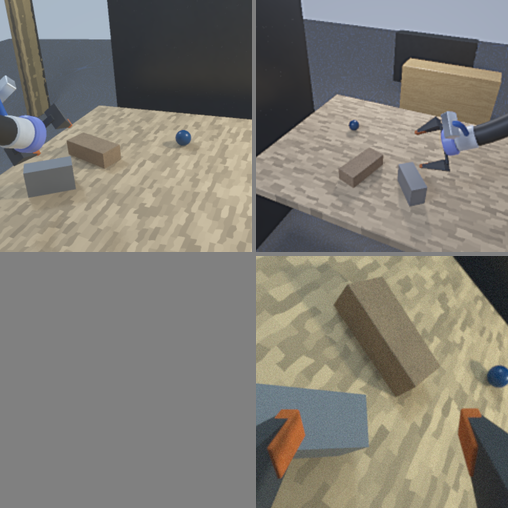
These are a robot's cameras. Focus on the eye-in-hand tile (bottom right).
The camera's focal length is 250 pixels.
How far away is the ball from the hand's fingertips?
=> The gap between the jaw tips and the ball is about 35.3cm.
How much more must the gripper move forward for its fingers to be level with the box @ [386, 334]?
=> Along where the gripper points, the separation between its tips and the box @ [386, 334] is 17.2cm.
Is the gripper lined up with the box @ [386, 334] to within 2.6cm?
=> yes
